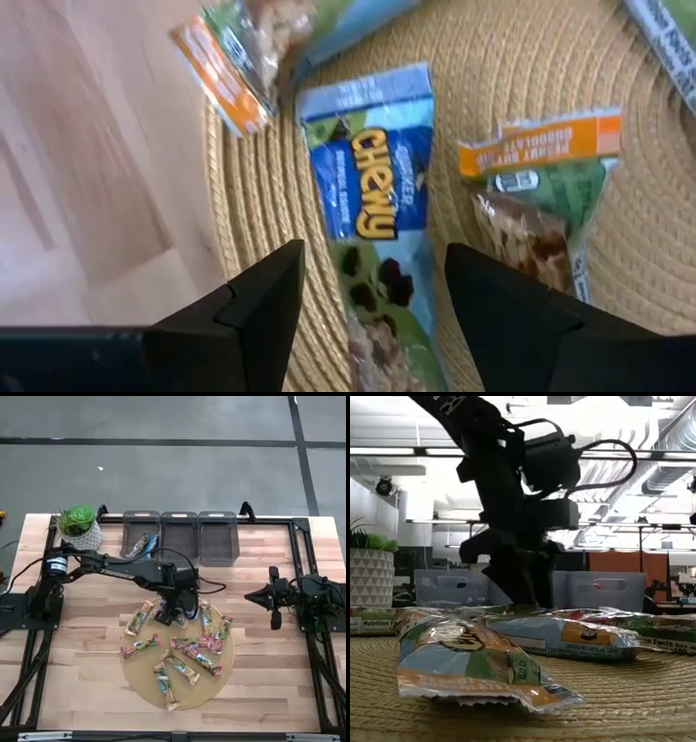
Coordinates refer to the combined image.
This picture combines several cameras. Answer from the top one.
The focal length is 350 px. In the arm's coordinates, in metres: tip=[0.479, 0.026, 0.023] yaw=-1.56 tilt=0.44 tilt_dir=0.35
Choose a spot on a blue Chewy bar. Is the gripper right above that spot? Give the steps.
Blue Chewy bar: pixel (364, 186)
Where the gripper would land: (383, 260)
Gap right in the image ≈ -0.004 m
Gap up in the image ≈ 0.021 m
Image right, in the arm's axes = (cos(yaw), sin(yaw)) = (cos(-1.56), sin(-1.56)) = (0.011, -1.000)
Image up, in the arm's axes = (-sin(yaw), cos(yaw)) = (1.000, 0.011)
Move = gap right × image right + gap up × image up = -0.004 × (0.011, -1.000) + 0.021 × (1.000, 0.011) = (0.021, 0.004) m
Goal = tip + move = (0.479, 0.026) + (0.021, 0.004) = (0.500, 0.030) m
Length of the move = √(0.021² + 0.004²) = 0.021 m
Lined up (within 0.02 m)? 0.021 ≥ 0.02, so no
